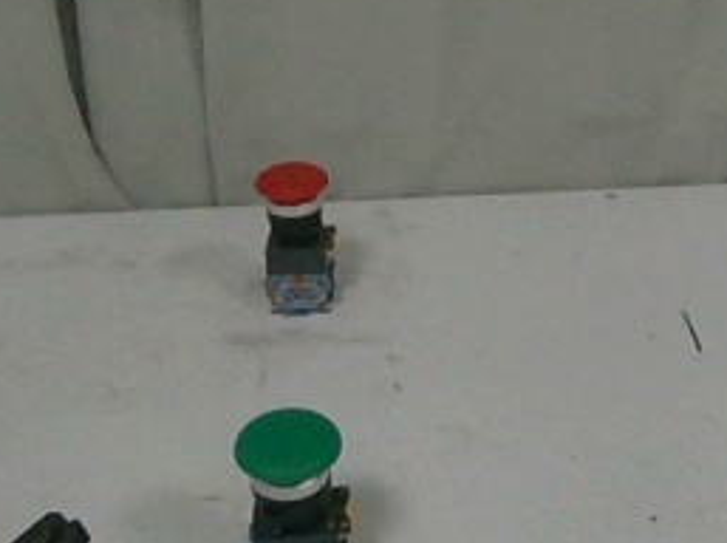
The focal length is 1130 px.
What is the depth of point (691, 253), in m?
0.652
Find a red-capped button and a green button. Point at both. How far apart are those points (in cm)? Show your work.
Red-capped button: pixel (289, 182), depth ~ 57.9 cm
Green button: pixel (284, 448), depth ~ 40.3 cm
Difference in the image plane ~ 10.9 cm
Depth difference = 57.9 - 40.3 = 17.6 cm
Total distance = sqrt(difference in the image plane**2 + depth difference**2) = sqrt(10.9**2 + 17.6**2) = 20.7 cm
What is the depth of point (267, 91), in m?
0.661
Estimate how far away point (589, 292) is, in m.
0.619
